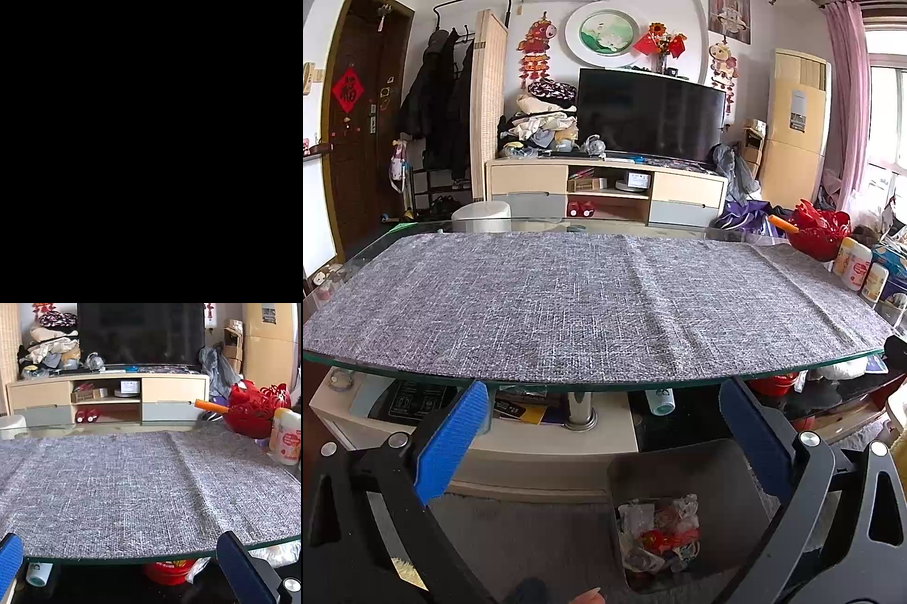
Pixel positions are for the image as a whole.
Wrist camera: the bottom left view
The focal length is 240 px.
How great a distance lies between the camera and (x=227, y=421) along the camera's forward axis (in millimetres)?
605

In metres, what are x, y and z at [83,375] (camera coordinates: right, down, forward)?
(-0.463, -0.566, 1.619)

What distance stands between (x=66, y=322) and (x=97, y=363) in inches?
18.35

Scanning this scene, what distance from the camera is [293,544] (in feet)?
1.196

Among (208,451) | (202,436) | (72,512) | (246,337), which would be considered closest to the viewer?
(72,512)

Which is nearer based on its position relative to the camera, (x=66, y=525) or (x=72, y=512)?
(x=66, y=525)

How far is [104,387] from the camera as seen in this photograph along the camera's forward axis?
5.873ft

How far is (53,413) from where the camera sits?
5.404ft

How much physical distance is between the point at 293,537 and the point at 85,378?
1645mm

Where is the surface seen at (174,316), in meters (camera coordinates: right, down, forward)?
(0.236, -1.171, 1.831)

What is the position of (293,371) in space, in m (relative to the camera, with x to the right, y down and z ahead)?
(1.193, -0.675, 1.639)

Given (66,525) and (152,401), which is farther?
(152,401)

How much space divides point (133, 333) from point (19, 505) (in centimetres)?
188.1

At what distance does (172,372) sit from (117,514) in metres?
1.558

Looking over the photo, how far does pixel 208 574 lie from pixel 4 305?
205.1cm

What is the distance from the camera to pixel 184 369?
1810 millimetres

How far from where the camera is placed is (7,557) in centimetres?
8.2

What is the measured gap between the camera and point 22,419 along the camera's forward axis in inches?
55.54

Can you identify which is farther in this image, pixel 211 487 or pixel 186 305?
pixel 186 305

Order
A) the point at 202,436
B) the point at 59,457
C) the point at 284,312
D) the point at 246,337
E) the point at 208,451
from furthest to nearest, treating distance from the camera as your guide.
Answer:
1. the point at 246,337
2. the point at 284,312
3. the point at 202,436
4. the point at 208,451
5. the point at 59,457

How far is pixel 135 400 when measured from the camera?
1705 mm

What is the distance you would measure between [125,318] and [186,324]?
1.699ft

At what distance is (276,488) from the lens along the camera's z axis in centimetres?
36.6
